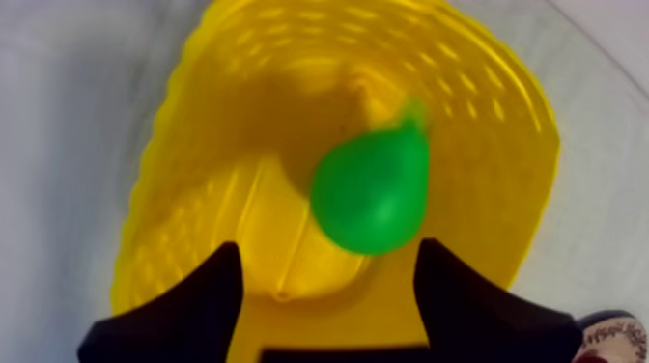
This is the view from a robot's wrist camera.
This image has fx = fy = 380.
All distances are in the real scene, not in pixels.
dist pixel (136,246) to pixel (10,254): 8.7 inches.
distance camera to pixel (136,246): 6.2 inches.
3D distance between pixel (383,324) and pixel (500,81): 7.1 inches.
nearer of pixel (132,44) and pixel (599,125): Pixel (132,44).
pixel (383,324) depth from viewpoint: 9.9 inches.
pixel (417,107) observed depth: 9.4 inches.
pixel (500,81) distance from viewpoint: 6.9 inches.
